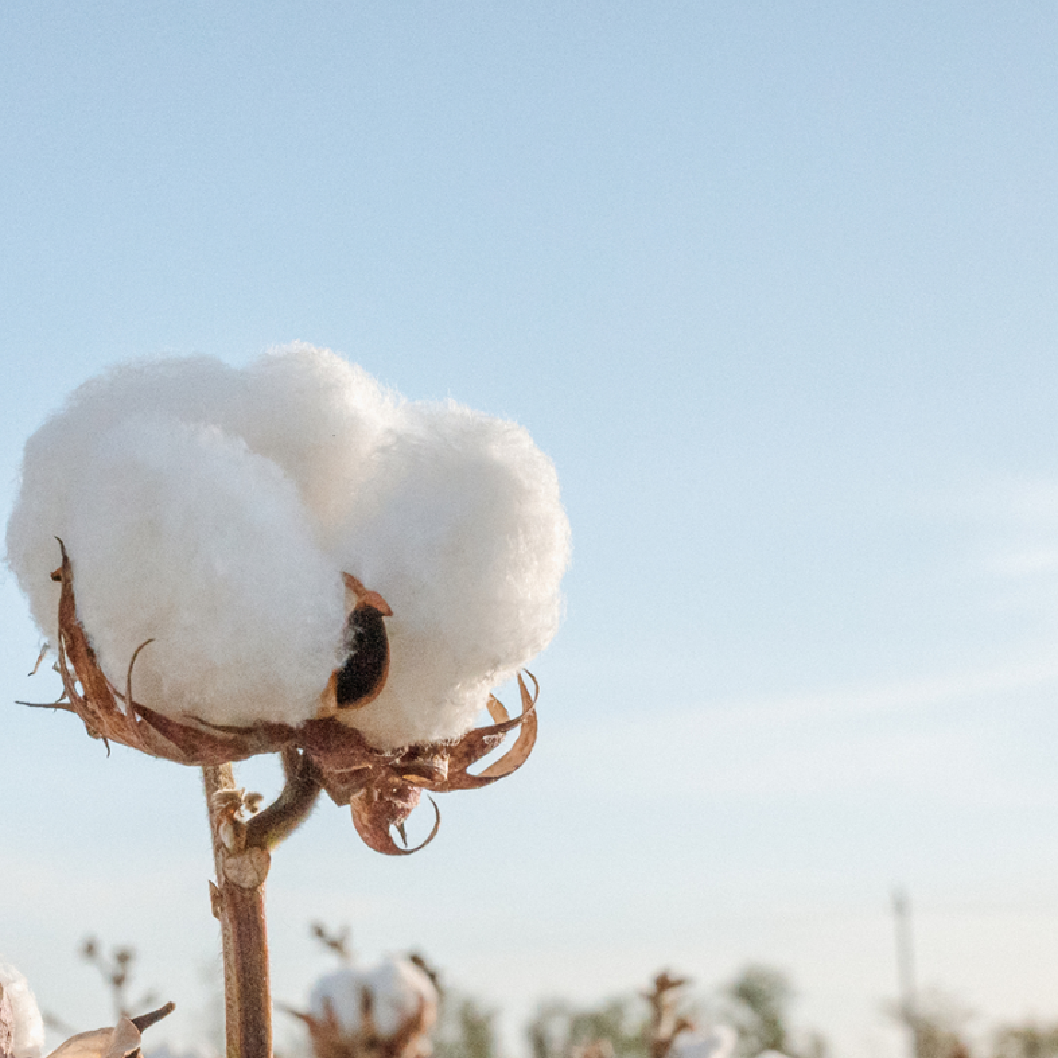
How far back from the lens is the spot at pixel (452,579)?
Answer:
Roughly 31.6 cm.
14 cm: is the cotton seed pod at pixel (291,570) farther than that from the camera? True or false?
Answer:
true
quick q: the spot at pixel (80,482) under 70 cm from the cam? True or false?
Answer:
true
Depth reading at the spot at pixel (444,765)?
Answer:
Roughly 32.3 cm from the viewpoint.
More than 70 cm between the camera and the spot at pixel (128,522)? True or false?
Answer:
false
For the log: distance between the spot at pixel (452,579) and the cotton seed pod at pixel (291,570)?
Answer:
Around 2.2 cm.
